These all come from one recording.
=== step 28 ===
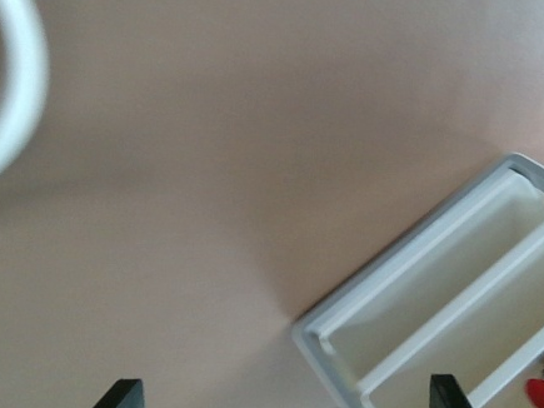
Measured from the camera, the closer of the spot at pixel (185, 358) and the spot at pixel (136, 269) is the spot at pixel (136, 269).
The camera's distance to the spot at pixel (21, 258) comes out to two hundred ninety-four millimetres.
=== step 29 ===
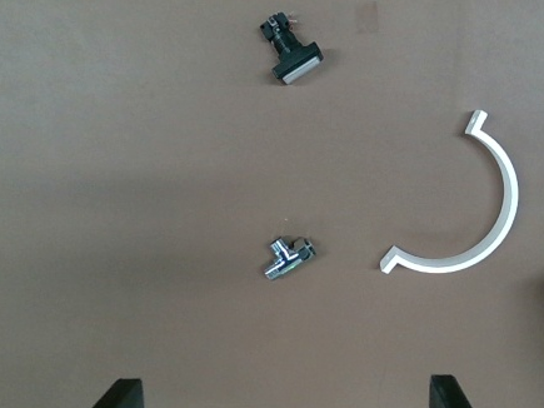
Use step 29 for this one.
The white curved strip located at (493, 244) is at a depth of four hundred eighty-six millimetres.
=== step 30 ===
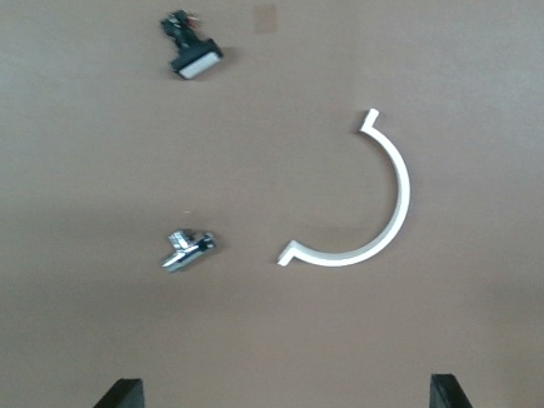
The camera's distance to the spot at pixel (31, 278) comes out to five hundred seventy millimetres.
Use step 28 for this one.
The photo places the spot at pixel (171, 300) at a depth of three hundred sixty-nine millimetres.
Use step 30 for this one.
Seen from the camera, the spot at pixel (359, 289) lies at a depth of five hundred forty-six millimetres.
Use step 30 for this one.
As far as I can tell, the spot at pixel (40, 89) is five hundred thirty-nine millimetres from the camera.
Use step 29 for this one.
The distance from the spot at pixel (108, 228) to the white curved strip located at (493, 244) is four hundred nineteen millimetres.
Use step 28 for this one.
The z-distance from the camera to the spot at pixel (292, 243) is three hundred ninety-three millimetres.
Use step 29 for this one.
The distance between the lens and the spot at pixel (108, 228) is five hundred fifty-eight millimetres.
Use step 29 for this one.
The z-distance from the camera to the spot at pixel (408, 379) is five hundred forty-seven millimetres.
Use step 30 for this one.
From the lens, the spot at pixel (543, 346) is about five hundred forty millimetres away.
